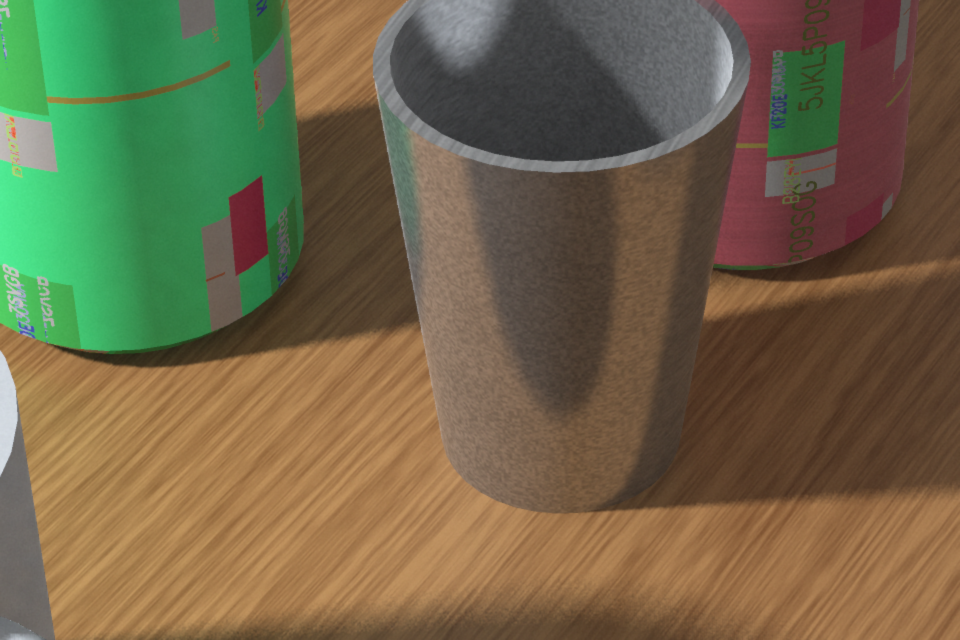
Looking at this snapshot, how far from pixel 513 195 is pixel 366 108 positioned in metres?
0.16

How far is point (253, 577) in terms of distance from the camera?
536mm

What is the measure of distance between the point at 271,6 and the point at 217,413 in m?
0.08

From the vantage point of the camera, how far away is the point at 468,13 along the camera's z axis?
0.53 meters

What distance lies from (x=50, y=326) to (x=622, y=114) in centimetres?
12.1

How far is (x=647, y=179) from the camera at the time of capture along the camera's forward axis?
0.49 meters

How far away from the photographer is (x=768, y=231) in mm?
588

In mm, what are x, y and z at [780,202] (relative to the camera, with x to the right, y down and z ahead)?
(60, -23, 583)

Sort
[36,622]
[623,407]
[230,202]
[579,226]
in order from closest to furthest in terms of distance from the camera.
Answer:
1. [36,622]
2. [579,226]
3. [623,407]
4. [230,202]

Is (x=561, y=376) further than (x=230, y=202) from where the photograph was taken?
No

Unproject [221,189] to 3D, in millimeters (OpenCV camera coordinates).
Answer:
(-49, -25, 561)

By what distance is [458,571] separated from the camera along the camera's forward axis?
536 mm

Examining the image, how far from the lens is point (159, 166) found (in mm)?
550

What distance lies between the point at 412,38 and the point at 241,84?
4.5 centimetres

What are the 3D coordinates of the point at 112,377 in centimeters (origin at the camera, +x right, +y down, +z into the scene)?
(-7.3, 1.1, 57.9)

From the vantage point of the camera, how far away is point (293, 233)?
59.1 centimetres

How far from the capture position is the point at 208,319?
1.895 feet

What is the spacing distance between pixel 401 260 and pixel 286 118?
0.156 ft

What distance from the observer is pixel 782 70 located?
563 mm

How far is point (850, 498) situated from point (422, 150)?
0.11 m

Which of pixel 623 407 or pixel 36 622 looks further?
pixel 623 407

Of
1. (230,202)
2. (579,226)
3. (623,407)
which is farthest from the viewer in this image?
(230,202)

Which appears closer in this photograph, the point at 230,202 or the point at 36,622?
the point at 36,622
